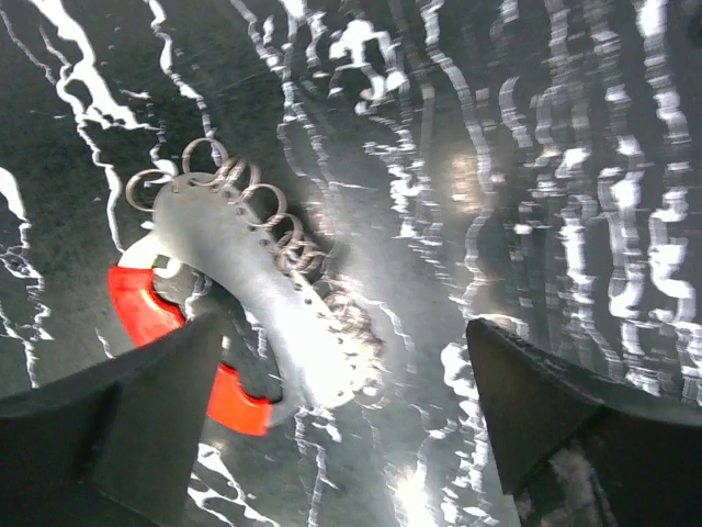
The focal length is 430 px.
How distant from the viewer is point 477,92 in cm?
24.1

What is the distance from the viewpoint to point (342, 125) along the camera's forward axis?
0.225 meters

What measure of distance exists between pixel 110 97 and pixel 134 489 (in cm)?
17.7

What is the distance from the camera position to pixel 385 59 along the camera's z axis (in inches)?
8.86

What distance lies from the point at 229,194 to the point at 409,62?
119 millimetres

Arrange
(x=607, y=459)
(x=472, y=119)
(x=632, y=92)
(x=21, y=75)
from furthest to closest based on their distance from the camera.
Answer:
(x=632, y=92)
(x=472, y=119)
(x=21, y=75)
(x=607, y=459)

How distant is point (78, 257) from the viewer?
20.5cm

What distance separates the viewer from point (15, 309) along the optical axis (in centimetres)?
20.2

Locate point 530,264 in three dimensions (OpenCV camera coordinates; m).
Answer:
(0.112, -0.002, 0.269)

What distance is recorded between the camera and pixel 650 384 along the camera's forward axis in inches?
12.34

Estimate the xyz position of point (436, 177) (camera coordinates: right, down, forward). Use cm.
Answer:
(4.7, -5.1, 24.3)

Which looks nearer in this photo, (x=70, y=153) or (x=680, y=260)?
(x=70, y=153)

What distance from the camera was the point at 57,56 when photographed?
7.43 inches

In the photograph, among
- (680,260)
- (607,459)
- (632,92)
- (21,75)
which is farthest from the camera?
(680,260)

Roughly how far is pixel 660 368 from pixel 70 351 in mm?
384

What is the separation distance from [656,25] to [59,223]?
0.356 m

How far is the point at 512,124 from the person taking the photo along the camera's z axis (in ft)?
0.818

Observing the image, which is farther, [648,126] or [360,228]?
[648,126]

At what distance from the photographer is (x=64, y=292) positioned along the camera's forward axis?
8.09 inches

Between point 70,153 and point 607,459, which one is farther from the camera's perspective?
point 70,153

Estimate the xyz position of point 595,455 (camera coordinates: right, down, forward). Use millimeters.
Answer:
(45, 35, 78)

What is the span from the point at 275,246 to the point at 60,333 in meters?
0.113

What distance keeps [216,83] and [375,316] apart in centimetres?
14.8
